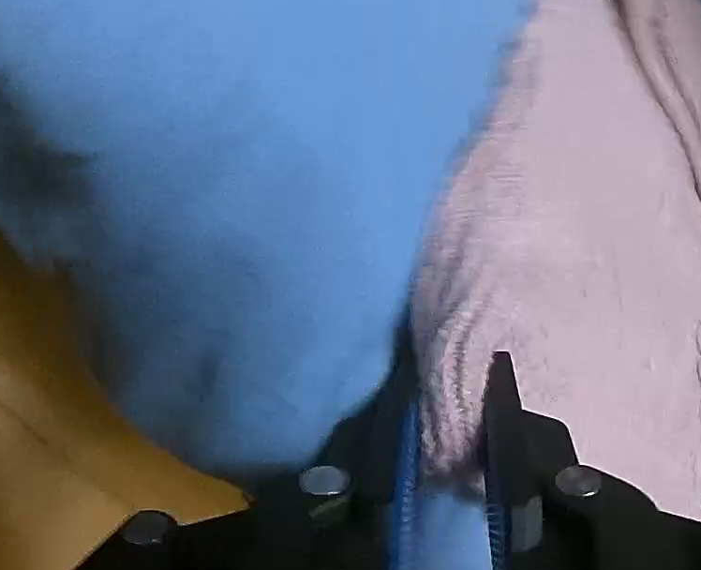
Give the depth of the cardigan at pixel column 604, row 231 relative to the camera.
(a) 7.4 inches
(b) 3.9 inches
=> a
At what distance from the camera does point column 97, row 50 appear?
(a) 4.4 inches
(b) 2.7 inches
=> b
Give the range difference of point column 610, row 28 relative to point column 412, row 109.
(a) 3.7 inches
(b) 5.5 inches
=> a
Is point column 330, row 343 less than 2 inches away from where the picture was taken?
(a) Yes
(b) No
=> b
Measure the cardigan at pixel column 604, row 231 to point column 613, row 496, straight line.
(a) 8.8 inches
(b) 5.3 inches
=> b
Which is closest to the camera between point column 619, row 75 and point column 299, row 447?
(a) point column 619, row 75
(b) point column 299, row 447
=> b
how far apart point column 299, row 447 and point column 619, row 75
(a) 8.4 inches
(b) 4.9 inches
=> a
